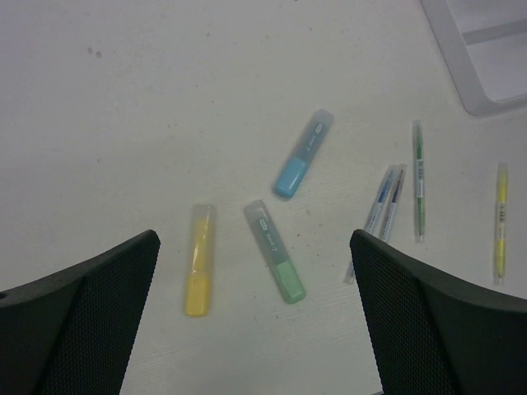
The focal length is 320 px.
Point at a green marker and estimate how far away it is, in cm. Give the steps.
Position in the image: (262, 225)
Opposite edges: (251, 203), (298, 301)
Span in the image = √((298 − 251)² + (301 − 203)²) = 109 px
Actual span ≈ 11.8 cm
Depth = focal length × actual span ÷ span in the image = 320 × 11.8 ÷ 109 = 34.6 cm
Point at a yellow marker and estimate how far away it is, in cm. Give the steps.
Position in the image: (202, 254)
Opposite edges: (196, 316), (205, 205)
Span in the image = √((205 − 196)² + (316 − 205)²) = 111 px
Actual span ≈ 11.8 cm
Depth = focal length × actual span ÷ span in the image = 320 × 11.8 ÷ 111 = 34.0 cm
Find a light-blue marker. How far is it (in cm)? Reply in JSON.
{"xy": [288, 183], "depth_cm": 35.8}
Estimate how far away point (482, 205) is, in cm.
39.7
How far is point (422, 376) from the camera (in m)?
0.084
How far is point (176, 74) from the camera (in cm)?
38.5
